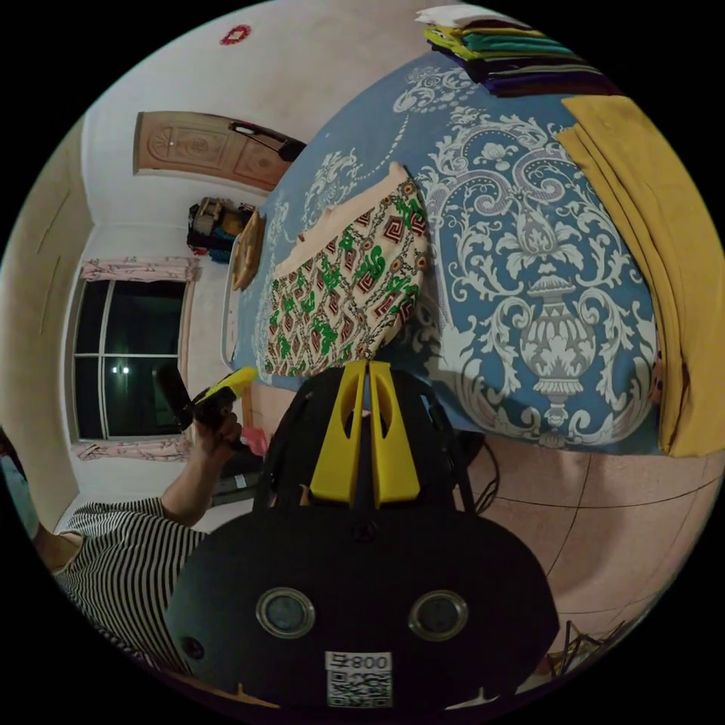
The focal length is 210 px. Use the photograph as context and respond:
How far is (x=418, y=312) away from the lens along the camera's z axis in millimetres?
337

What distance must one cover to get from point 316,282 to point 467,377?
1.621 ft

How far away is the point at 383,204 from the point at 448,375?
379 millimetres

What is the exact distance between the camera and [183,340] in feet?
10.48

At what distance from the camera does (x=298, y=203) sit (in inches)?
29.69

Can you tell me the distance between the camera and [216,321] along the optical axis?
356.1 cm

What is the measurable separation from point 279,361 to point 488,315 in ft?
2.39

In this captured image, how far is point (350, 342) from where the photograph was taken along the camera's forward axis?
1.480 feet

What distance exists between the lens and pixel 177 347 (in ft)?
10.51

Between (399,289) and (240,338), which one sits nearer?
(399,289)

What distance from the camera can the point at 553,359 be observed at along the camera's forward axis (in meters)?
0.19

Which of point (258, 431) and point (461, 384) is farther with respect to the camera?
point (258, 431)

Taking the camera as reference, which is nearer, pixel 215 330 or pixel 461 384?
pixel 461 384

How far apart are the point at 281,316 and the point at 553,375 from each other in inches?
32.52

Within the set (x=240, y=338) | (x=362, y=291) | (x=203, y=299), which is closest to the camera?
(x=362, y=291)

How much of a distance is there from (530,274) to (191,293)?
491.8 cm

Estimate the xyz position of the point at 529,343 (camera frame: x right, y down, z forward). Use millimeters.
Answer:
(200, -32, 212)

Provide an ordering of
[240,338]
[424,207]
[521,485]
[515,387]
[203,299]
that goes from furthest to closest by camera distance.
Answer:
[203,299]
[240,338]
[521,485]
[424,207]
[515,387]

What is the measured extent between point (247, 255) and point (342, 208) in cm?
96.5

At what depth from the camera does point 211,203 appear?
238.9cm

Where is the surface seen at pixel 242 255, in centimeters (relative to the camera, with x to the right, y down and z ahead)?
(-89.9, -82.6, 126.8)

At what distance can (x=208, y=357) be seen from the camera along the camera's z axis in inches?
137.13

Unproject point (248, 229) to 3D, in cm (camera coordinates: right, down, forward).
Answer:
(-82.5, -98.3, 117.1)
